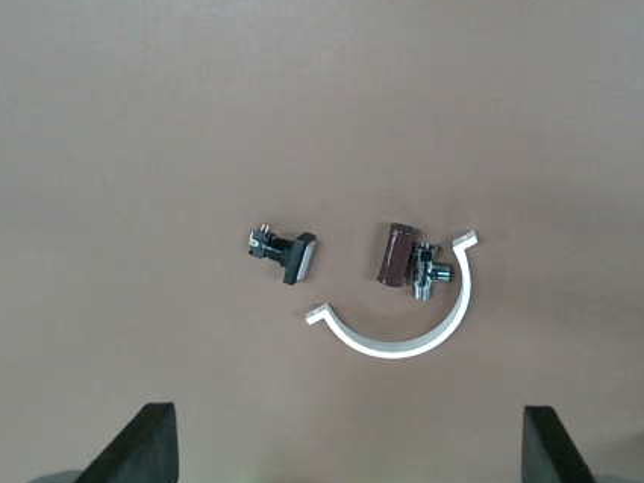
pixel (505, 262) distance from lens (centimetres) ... 60.5
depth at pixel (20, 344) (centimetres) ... 70.1
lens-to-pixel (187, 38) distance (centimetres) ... 58.5
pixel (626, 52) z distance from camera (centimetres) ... 53.3
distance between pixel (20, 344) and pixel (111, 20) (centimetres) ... 37.4
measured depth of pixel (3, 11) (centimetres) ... 60.1
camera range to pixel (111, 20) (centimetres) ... 59.0
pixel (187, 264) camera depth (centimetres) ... 65.0
